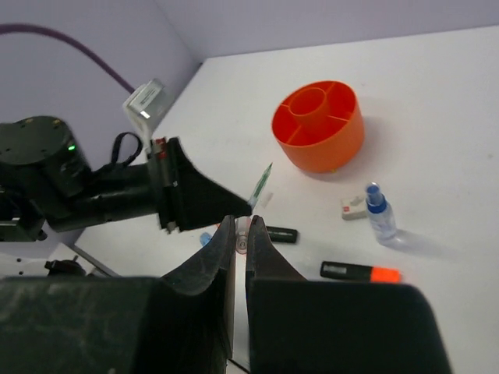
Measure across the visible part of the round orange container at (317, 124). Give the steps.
Real span ≈ 14.7 cm
Edge pixels: (300, 89), (343, 165)
Span in the image = √((343 − 300)² + (165 − 89)²) = 87 px
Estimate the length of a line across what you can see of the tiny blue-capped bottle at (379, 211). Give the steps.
Real span ≈ 2.8 cm
Edge pixels: (368, 216), (391, 208)
Span in the image = √((391 − 368)² + (216 − 208)²) = 24 px
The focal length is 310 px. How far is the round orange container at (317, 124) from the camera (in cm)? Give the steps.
Depth = focal length × real span / span in the image = 310 × 14.7 / 87 = 52.4 cm
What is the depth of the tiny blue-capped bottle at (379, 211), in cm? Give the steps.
Depth = focal length × real span / span in the image = 310 × 2.8 / 24 = 36.2 cm
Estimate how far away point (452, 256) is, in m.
0.387
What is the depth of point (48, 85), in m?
0.726
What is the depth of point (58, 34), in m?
0.727
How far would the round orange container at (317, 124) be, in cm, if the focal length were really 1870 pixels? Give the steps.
Depth = focal length × real span / span in the image = 1870 × 14.7 / 87 = 316.0 cm
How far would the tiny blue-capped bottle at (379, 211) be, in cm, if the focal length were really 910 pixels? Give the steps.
Depth = focal length × real span / span in the image = 910 × 2.8 / 24 = 106.2 cm
